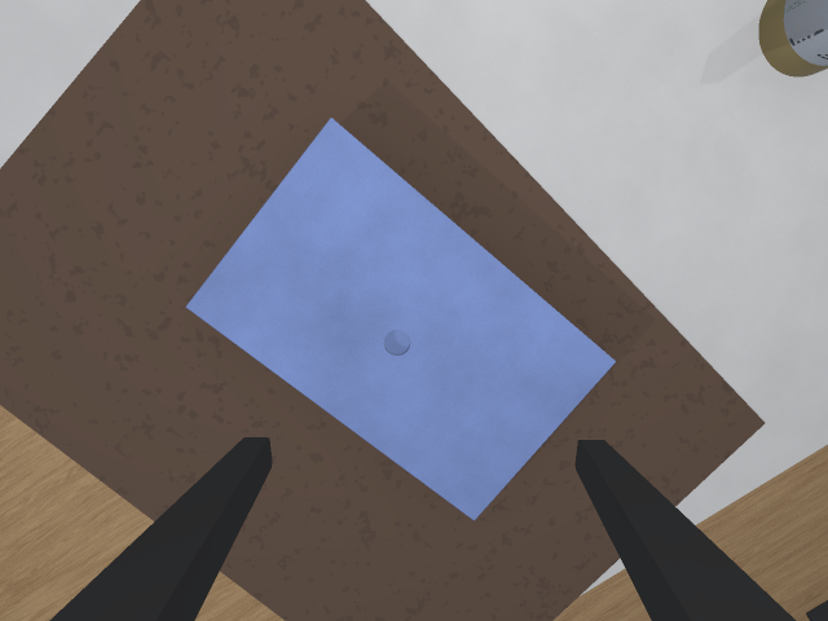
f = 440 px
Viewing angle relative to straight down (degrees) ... 9°
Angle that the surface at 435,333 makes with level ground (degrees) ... 0°
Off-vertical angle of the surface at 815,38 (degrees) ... 0°
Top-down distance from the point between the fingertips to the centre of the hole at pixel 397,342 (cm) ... 1 centimeter
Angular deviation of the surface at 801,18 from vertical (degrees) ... 0°
